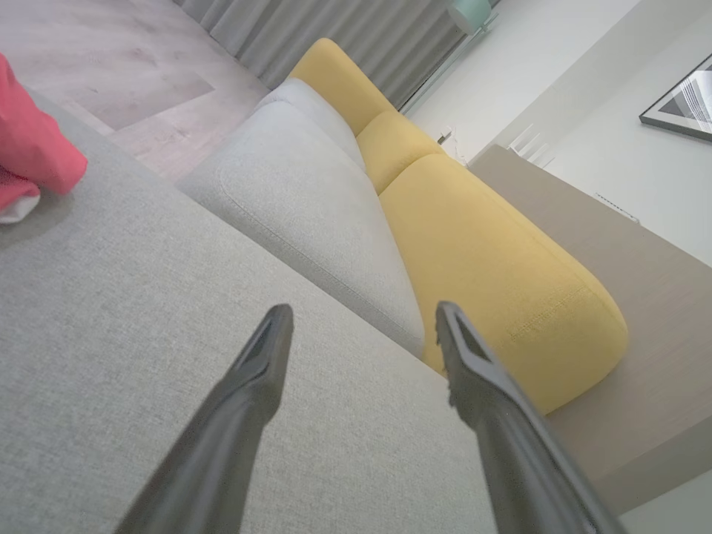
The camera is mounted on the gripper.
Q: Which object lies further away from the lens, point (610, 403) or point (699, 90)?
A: point (699, 90)
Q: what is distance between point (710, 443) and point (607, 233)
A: 603 millimeters
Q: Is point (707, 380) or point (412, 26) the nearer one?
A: point (707, 380)
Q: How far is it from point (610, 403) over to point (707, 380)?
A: 186 millimeters
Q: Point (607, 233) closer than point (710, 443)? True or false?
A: false
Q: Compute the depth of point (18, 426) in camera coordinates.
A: 157 millimeters
